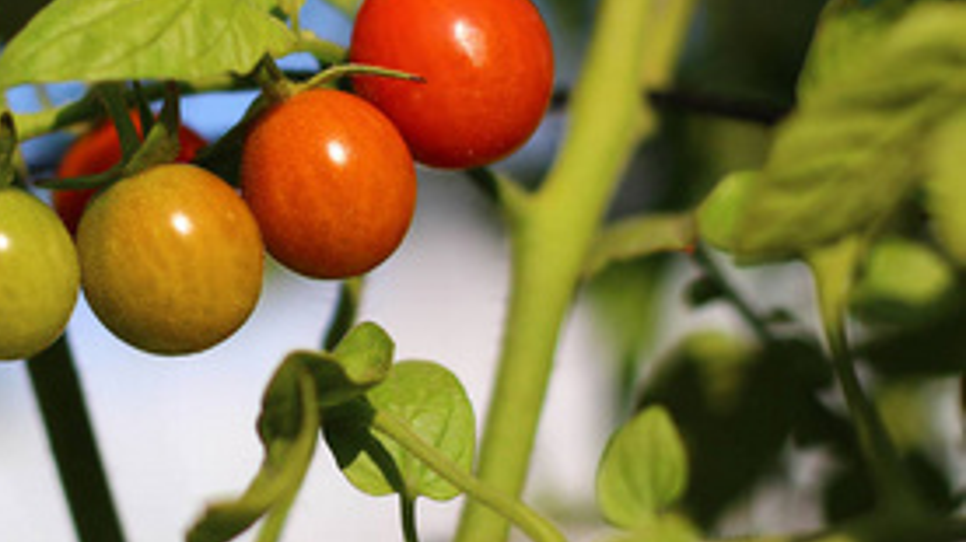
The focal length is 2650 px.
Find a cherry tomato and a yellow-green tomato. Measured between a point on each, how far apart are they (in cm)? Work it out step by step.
Cherry tomato: at (456, 61), depth ≈ 33.6 cm
Yellow-green tomato: at (173, 260), depth ≈ 32.1 cm
Difference across the image ≈ 4.4 cm
Depth difference = 33.6 − 32.1 = 1.5 cm
Distance = √(difference across the image² + depth difference²) = √(4.4² + 1.5²) = 4.6 cm
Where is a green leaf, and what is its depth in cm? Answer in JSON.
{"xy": [145, 22], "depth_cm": 30.2}
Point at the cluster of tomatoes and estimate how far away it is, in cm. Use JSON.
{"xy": [141, 232], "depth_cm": 32.3}
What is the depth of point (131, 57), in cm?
29.9
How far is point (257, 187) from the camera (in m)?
0.336
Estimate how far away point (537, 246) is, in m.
0.400
